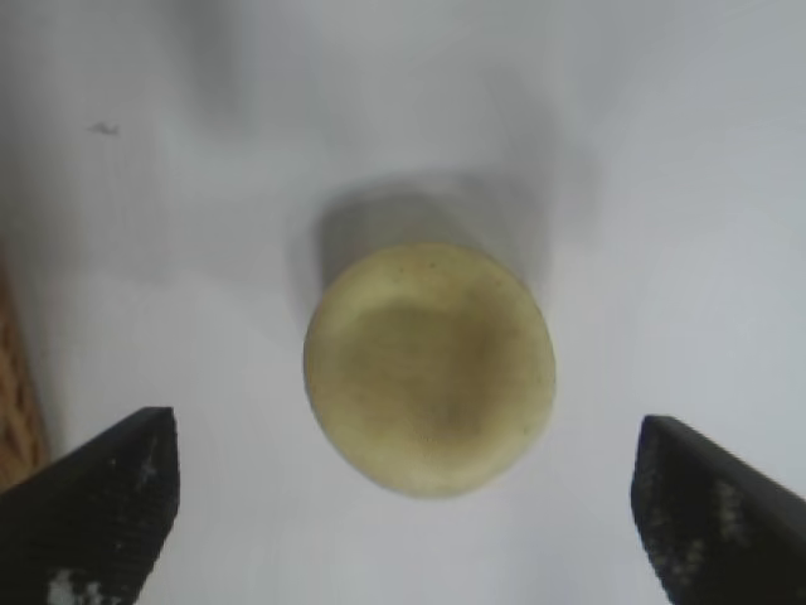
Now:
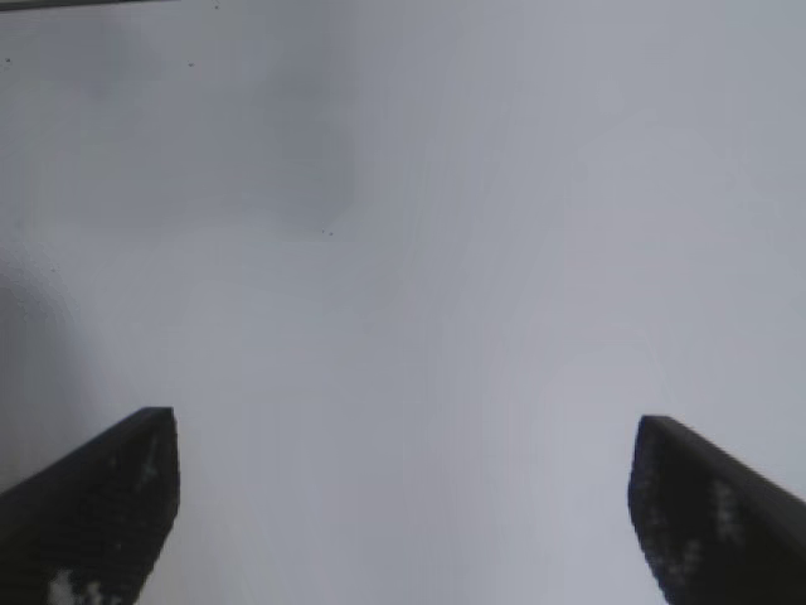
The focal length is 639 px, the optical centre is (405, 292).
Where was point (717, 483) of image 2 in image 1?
on the gripper
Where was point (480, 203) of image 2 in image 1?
out of view
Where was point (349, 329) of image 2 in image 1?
out of view
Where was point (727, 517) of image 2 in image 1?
on the gripper
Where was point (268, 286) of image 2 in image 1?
out of view
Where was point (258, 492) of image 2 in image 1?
[285, 72]
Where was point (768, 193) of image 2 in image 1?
out of view
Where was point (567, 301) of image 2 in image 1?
out of view
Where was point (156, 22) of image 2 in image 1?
out of view
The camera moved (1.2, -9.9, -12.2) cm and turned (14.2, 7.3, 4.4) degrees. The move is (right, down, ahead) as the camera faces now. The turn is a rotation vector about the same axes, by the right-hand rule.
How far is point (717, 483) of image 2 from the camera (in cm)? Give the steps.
Match in image 1: it moves with the camera, so can't triangulate
Depth by eye ≈ 9.4 cm
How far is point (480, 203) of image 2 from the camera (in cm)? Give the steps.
Match in image 1: out of view, so can't triangulate
Depth by eye ≈ 27.5 cm
